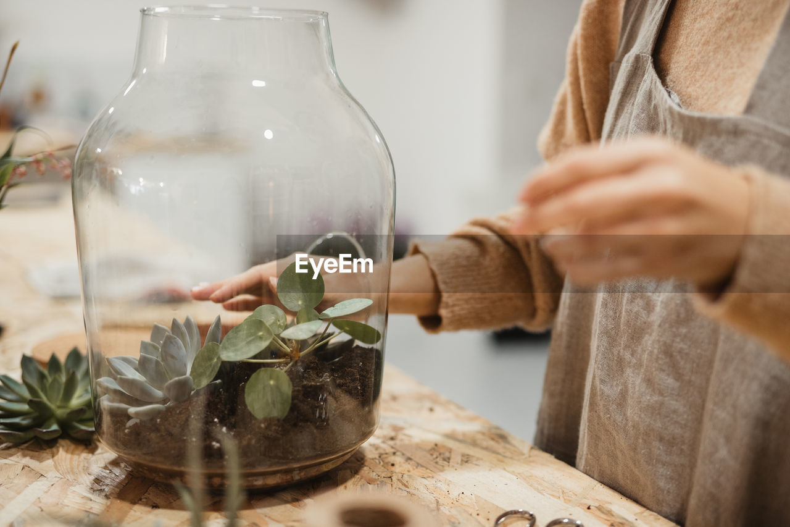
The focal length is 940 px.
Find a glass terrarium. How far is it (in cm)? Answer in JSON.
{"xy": [234, 228], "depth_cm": 68.4}
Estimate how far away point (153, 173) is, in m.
0.663
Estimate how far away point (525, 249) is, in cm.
88.0
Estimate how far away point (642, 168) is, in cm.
50.0
